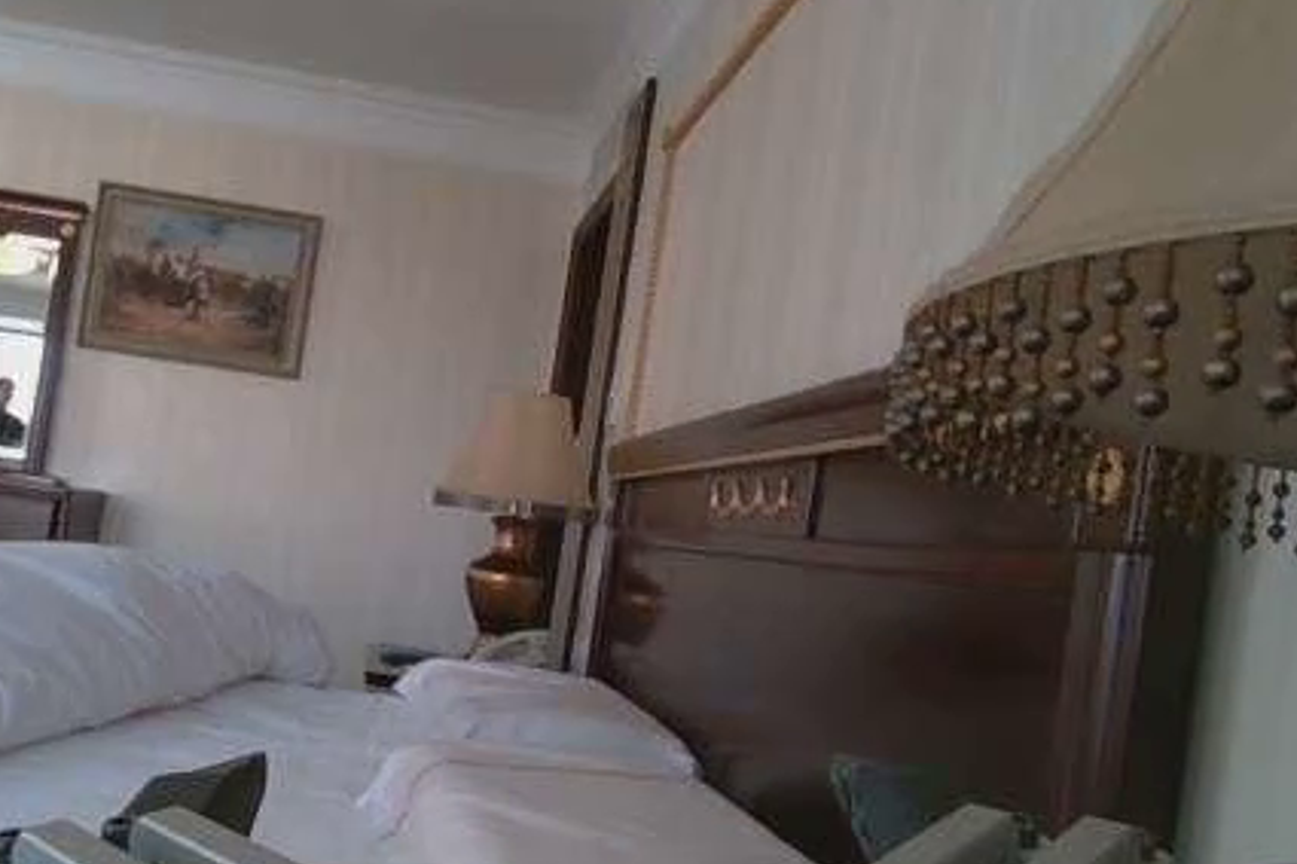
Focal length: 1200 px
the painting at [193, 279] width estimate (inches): 31
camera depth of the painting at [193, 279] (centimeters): 431
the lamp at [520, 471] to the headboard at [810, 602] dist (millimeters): 1591
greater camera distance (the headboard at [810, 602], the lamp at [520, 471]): lamp
